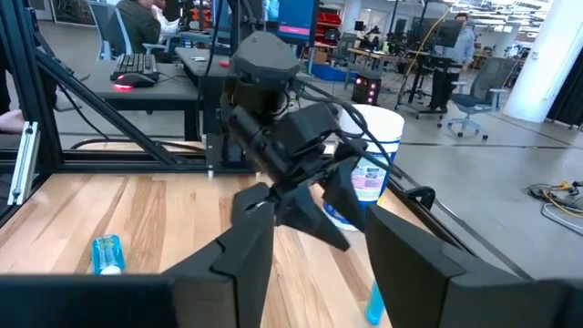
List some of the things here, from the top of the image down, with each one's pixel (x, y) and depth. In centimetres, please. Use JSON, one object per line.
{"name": "computer monitor", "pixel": [292, 21], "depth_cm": 96.4}
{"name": "computer monitor", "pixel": [400, 25], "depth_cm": 498.0}
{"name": "computer monitor", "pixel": [447, 34], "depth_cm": 449.8}
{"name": "computer monitor", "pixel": [332, 34], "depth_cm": 526.5}
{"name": "office chair", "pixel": [341, 56], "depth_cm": 538.5}
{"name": "black keyboard", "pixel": [145, 65], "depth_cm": 116.5}
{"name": "blue bin", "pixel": [323, 72], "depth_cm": 559.7}
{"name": "black computer mouse", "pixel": [127, 79], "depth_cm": 97.3}
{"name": "office chair", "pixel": [486, 88], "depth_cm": 413.2}
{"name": "grey desk", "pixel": [174, 91], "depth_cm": 99.6}
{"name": "blue bottle", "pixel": [107, 258], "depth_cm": 39.3}
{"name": "blue bottle", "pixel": [375, 306], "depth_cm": 37.3}

